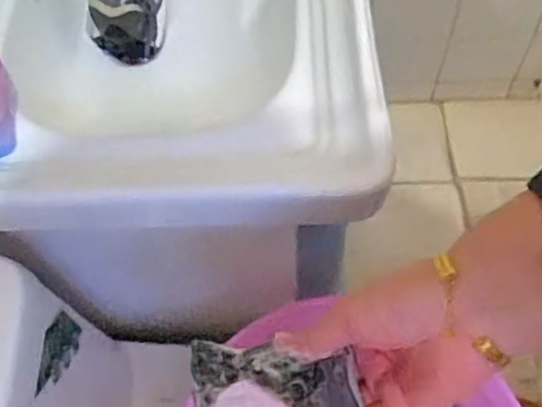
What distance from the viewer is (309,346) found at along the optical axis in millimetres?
407

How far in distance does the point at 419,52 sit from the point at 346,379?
1.033 m

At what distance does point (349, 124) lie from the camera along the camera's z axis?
1.815 feet

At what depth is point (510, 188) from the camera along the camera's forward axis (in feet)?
4.647

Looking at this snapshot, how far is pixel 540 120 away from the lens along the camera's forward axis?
4.869ft

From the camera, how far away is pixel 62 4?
0.764 m

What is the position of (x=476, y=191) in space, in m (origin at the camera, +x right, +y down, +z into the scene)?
(0.415, -0.029, 1.395)

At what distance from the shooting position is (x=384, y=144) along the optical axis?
0.529m

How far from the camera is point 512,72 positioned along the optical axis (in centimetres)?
140.7

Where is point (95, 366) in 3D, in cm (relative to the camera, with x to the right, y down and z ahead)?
(-20.4, 18.5, 78.5)

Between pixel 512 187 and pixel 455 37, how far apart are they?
0.336m

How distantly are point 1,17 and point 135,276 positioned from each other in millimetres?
331

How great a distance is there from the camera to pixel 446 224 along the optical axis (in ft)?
4.512

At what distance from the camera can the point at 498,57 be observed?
4.485 feet

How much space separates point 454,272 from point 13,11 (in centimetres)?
59.7

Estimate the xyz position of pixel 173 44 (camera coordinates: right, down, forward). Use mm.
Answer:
(-123, -200, 823)

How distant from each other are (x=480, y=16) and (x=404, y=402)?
103.8cm

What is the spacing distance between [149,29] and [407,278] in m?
0.509
